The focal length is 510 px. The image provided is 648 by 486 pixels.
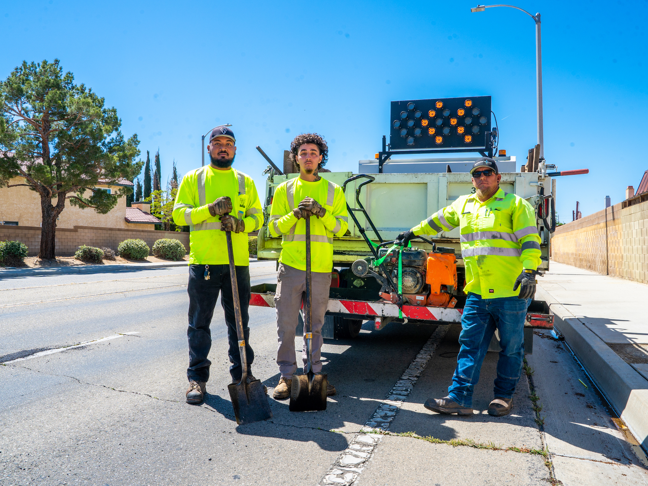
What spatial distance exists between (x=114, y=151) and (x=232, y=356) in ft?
76.7

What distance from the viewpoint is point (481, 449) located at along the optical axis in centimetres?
312

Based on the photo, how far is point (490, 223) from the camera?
12.5 ft

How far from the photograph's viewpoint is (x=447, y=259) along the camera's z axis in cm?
454

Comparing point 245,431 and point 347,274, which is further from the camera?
point 347,274

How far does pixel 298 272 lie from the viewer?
4063 millimetres

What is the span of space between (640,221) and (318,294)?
1364 cm

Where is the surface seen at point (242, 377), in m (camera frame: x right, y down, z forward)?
(-0.62, 1.02, 3.86)

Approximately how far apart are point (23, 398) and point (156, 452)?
5.39 feet

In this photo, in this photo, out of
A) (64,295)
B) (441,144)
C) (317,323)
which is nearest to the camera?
(317,323)

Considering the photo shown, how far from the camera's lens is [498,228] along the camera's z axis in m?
3.78

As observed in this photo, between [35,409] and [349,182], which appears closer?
[35,409]

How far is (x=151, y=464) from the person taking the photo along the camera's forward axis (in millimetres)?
2876

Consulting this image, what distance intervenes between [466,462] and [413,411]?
0.92 m

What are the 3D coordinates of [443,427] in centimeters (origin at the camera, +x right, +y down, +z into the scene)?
(83, 128, 351)

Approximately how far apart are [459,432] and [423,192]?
9.00 ft

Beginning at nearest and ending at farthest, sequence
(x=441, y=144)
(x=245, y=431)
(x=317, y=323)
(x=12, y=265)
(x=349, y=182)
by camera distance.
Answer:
(x=245, y=431), (x=317, y=323), (x=349, y=182), (x=441, y=144), (x=12, y=265)

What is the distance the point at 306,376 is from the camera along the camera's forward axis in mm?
3813

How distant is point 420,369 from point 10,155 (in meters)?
27.3

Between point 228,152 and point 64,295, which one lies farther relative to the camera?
point 64,295

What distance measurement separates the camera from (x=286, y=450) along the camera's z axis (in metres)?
3.08

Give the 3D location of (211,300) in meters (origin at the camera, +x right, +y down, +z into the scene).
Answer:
(-0.90, 0.46, 4.06)

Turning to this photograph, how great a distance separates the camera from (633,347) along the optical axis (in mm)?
5413
